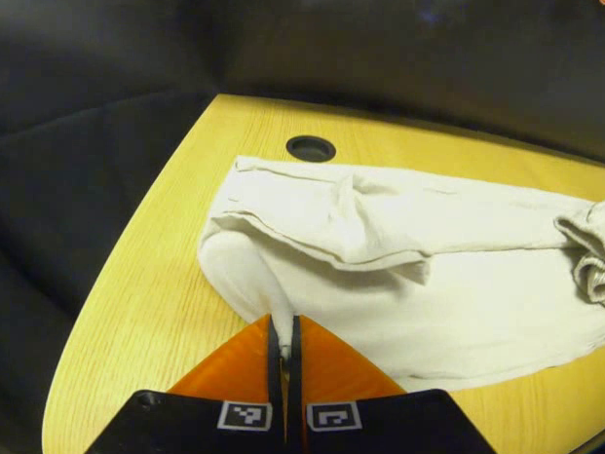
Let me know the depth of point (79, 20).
That's 21.1 centimetres.
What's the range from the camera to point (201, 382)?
The camera is 9.0 centimetres from point (201, 382).
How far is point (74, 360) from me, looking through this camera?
Its depth is about 13.3 centimetres.
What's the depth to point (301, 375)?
It's roughly 9.9 centimetres from the lens.
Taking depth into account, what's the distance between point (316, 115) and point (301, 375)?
Around 37.5 centimetres.
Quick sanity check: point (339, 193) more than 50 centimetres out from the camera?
no
